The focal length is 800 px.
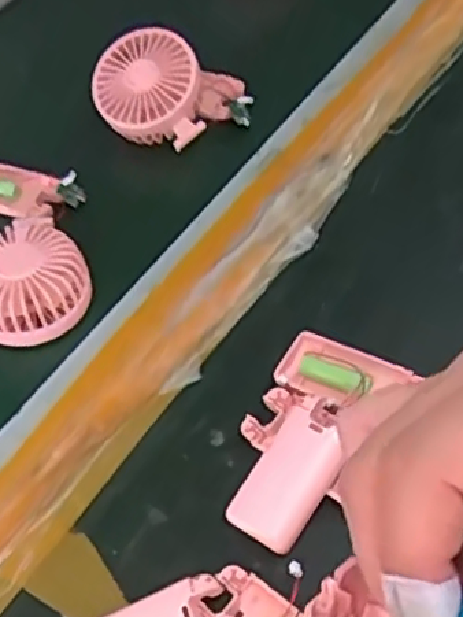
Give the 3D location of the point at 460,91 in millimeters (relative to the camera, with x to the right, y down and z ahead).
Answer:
(194, -182, 699)

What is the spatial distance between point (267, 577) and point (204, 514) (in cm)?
5.9

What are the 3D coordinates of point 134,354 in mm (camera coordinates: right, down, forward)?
(-66, 32, 545)

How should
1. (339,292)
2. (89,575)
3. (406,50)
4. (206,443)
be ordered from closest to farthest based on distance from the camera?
(89,575), (206,443), (339,292), (406,50)

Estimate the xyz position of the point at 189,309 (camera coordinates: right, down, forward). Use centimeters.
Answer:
(-2.9, 0.1, 55.9)

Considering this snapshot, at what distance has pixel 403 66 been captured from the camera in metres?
0.71

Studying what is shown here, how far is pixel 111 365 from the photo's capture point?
1.765 ft

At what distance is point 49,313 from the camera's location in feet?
1.81

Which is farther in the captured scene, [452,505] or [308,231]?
[308,231]

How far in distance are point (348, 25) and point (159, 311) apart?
584 mm

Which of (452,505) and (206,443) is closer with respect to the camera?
(452,505)

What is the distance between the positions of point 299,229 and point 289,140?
72mm

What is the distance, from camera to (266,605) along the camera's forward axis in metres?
0.43

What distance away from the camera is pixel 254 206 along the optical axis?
23.67 inches

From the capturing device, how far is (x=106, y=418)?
20.43 inches

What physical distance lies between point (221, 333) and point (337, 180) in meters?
0.18

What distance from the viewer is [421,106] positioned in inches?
27.56

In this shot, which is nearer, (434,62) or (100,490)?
(100,490)

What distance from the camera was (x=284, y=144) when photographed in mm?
635

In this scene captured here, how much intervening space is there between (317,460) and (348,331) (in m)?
0.16

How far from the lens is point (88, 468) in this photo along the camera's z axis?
500mm

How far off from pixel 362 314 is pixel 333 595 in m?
0.43

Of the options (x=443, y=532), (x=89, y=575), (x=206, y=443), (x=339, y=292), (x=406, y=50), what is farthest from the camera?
(x=406, y=50)
